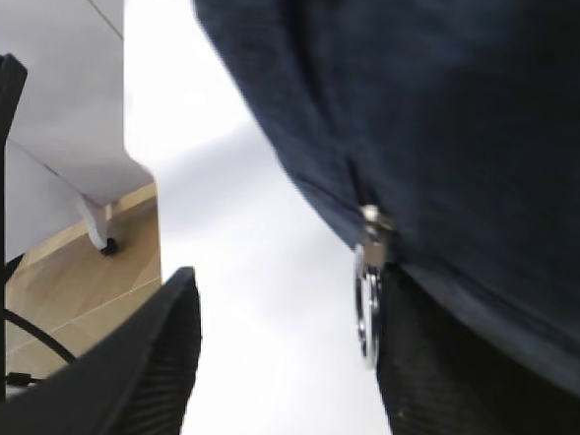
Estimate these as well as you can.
The 3D distance between the wood-look floor at (81, 275) and the small caster wheel at (104, 242) comes to 12.3 centimetres.
Along the camera's viewing axis, point (69, 333) is 133.1 centimetres out.
Along the camera's viewing axis, the small caster wheel at (104, 242) is 143.2 centimetres out.
The distance between the camera and the wood-look floor at (81, 275) comes out to 144.9 centimetres.
